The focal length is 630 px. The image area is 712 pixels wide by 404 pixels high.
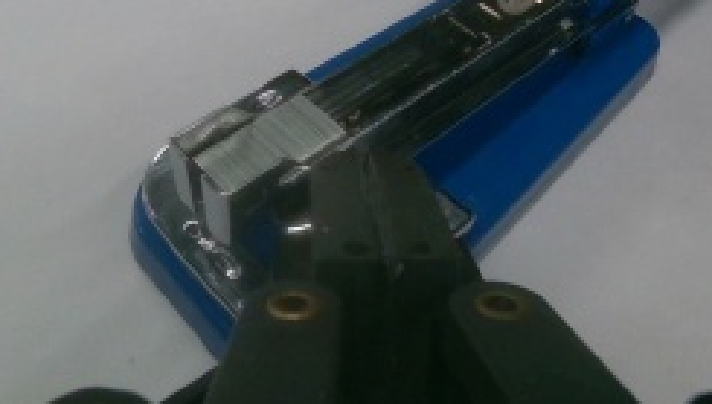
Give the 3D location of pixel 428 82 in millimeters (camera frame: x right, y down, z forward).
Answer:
(14, -23, 120)

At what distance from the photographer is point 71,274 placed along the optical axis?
0.12 meters

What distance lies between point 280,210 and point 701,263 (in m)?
0.10

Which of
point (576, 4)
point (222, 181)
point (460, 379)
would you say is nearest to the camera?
point (460, 379)

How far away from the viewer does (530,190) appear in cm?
13.7

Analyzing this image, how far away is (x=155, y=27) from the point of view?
16.6 centimetres

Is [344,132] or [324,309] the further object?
[344,132]

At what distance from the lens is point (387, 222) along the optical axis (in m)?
0.08

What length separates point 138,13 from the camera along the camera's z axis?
169mm

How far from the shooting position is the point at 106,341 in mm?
117

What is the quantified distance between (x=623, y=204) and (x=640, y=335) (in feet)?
0.10

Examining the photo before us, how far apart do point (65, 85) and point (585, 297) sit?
0.13 meters

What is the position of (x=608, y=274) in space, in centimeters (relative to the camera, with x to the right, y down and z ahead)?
(5.1, 1.5, 13.5)

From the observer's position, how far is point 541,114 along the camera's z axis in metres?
0.14

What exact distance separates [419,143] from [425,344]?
0.05 m

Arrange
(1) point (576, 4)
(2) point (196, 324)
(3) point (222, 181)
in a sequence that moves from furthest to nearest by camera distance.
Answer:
1. (1) point (576, 4)
2. (2) point (196, 324)
3. (3) point (222, 181)

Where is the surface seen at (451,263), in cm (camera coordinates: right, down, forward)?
(1.1, 0.7, 7.6)

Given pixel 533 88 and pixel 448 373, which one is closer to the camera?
pixel 448 373

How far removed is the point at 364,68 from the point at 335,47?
0.171 ft

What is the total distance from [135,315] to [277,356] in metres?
0.07

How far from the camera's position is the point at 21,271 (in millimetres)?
123

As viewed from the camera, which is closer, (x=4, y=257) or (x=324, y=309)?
(x=324, y=309)

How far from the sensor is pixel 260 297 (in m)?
0.07
